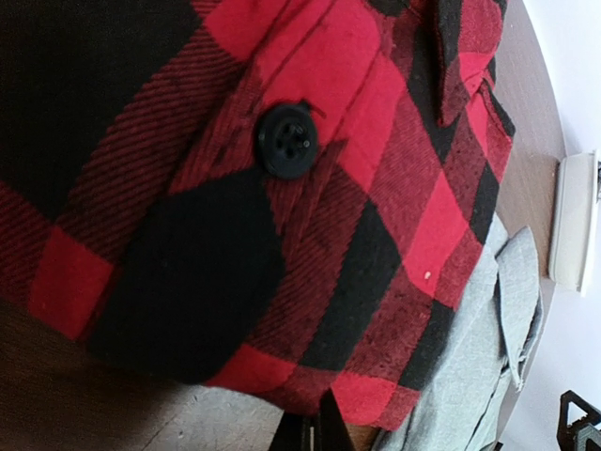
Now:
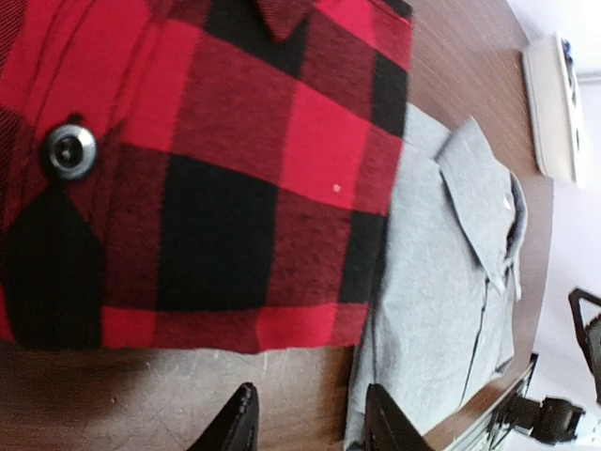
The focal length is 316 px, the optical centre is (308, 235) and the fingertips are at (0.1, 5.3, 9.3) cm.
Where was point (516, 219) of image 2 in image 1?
[533, 320]
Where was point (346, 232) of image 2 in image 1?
[426, 318]
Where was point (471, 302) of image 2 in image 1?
[488, 387]
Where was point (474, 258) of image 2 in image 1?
[501, 350]
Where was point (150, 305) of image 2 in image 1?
[297, 356]
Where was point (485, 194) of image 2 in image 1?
[524, 298]
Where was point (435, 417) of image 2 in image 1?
out of view
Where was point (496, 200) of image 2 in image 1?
[530, 304]
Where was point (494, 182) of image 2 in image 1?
[533, 288]
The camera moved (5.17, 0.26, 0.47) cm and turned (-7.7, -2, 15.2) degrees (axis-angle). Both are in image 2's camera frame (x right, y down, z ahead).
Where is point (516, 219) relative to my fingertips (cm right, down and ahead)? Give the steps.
Same point in image 1: (533, 320)
Lens distortion: too large to triangulate
Depth by eye ≈ 23.7 cm
Right of the camera ≈ 18.4 cm
Down from the camera ≈ -1.4 cm
Offset = (right, down, depth) - fingertips = (18.4, -1.4, 23.7) - (0.1, 5.3, 9.3) = (18.3, -6.7, 14.4) cm
Between the fingers? no
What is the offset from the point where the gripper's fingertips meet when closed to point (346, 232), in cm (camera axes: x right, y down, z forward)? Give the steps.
Same point in image 1: (426, 318)
Lens distortion: too large to triangulate
Depth by eye ≈ 12.1 cm
Right of the camera = (x - centre x) * depth / focal length = (346 - 308) * 12.1 / 316 = 1.5 cm
Down from the camera = (y - centre y) * depth / focal length = (232 - 235) * 12.1 / 316 = -0.1 cm
Offset = (right, down, depth) - fingertips = (1.5, -0.1, 12.1) - (0.1, 5.3, 9.3) = (1.4, -5.4, 2.8) cm
Between the fingers? no
